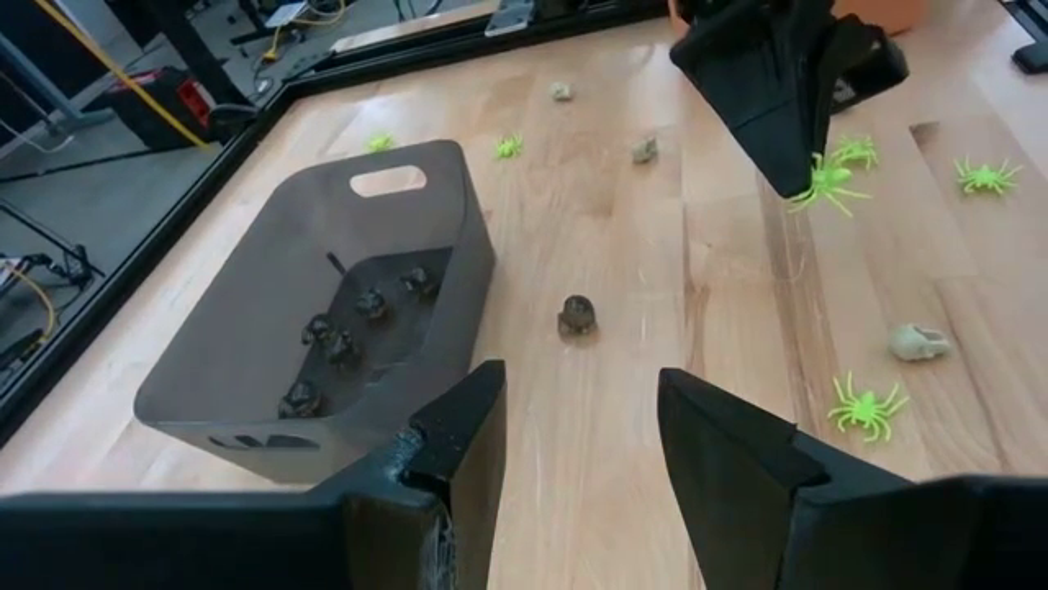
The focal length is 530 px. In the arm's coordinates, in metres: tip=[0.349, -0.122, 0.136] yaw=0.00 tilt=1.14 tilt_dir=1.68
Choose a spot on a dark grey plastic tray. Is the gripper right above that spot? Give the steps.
Dark grey plastic tray: at (234, 361)
Going straight down, the gripper lands: below the picture
Offset right in the picture: about -0.209 m
Offset up in the picture: about 0.125 m
Picture right, in the arm's axes = (cos(yaw), sin(yaw)) = (cos(0.00), sin(0.00)) = (1.000, 0.000)
Picture up, in the arm's axes = (-sin(yaw), cos(yaw)) = (0.000, 1.000)
Move = offset right * picture right + offset up * picture up = -0.209 * (1.000, 0.000) + 0.125 * (0.000, 1.000) = (-0.209, 0.125) m
New position = tip + move = (0.349, -0.122) + (-0.209, 0.125) = (0.140, 0.003) m
Distance to move = sqrt((-0.209)^2 + 0.125^2) = 0.244 m
Lined up (within 0.02 m)? 0.244 >= 0.02, so no
